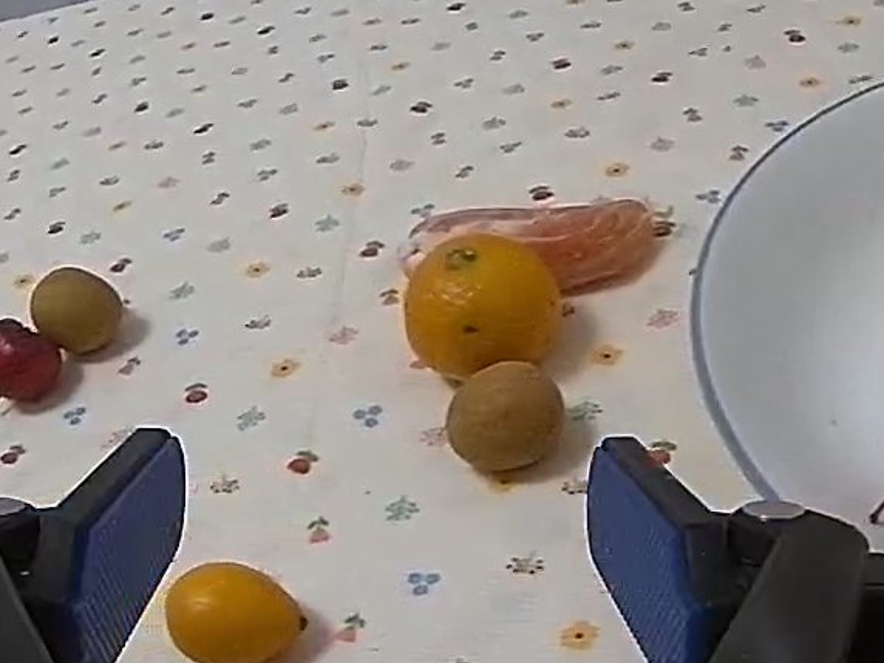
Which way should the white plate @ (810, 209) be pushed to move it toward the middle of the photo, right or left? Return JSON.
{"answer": "left"}
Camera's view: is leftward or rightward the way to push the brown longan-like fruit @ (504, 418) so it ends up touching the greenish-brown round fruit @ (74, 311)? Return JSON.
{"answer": "leftward"}
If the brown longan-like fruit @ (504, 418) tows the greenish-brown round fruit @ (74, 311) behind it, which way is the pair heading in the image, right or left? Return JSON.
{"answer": "right"}
